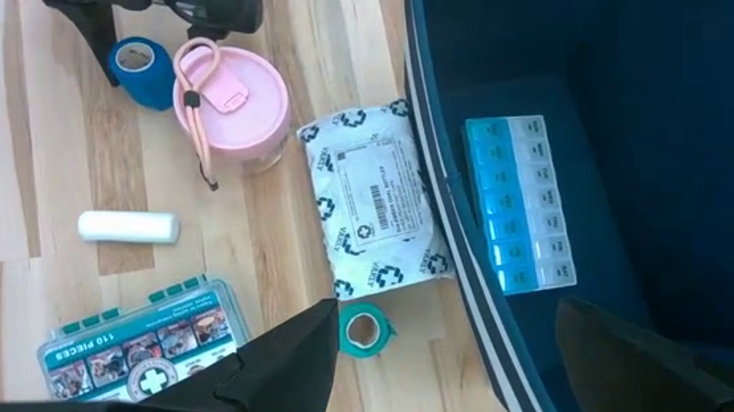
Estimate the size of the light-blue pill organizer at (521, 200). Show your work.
Actual span ≈ 18.6 cm
Edge pixels: (501, 116), (537, 290)
Apparent span = √((537 − 501)² + (290 − 116)²) = 178 px
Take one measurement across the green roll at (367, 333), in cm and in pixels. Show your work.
Actual span ≈ 4.7 cm
Edge pixels: (367, 302), (367, 357)
Apparent span = 357 − 302 = 55 px
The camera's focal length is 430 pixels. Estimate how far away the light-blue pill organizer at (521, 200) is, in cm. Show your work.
Distance = focal length × actual span / apparent span = 430 × 18.6 / 178 = 44.9 cm
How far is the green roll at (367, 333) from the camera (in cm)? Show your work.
Distance = focal length × actual span / apparent span = 430 × 4.7 / 55 = 36.7 cm
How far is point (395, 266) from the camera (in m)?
0.392
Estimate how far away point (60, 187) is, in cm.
38.9
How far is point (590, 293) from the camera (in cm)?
47.2
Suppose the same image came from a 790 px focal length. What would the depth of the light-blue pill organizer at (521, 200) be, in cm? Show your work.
Distance = focal length × actual span / apparent span = 790 × 18.6 / 178 = 82.6 cm
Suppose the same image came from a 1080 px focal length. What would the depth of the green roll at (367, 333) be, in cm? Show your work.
Distance = focal length × actual span / apparent span = 1080 × 4.7 / 55 = 92.3 cm
